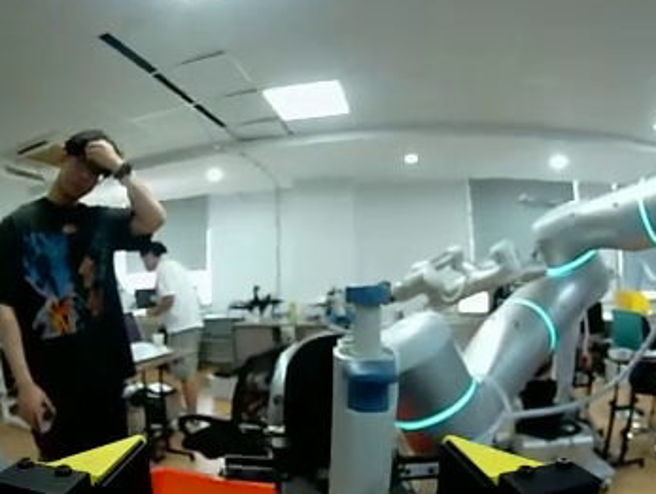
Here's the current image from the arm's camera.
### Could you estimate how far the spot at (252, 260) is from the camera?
541.3 centimetres

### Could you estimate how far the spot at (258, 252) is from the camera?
541.3 centimetres

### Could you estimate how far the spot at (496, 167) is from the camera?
462.0 centimetres

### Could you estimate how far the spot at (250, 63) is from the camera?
253.5 centimetres

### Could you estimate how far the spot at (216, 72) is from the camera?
261.4 centimetres

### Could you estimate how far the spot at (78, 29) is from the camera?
174.2 centimetres

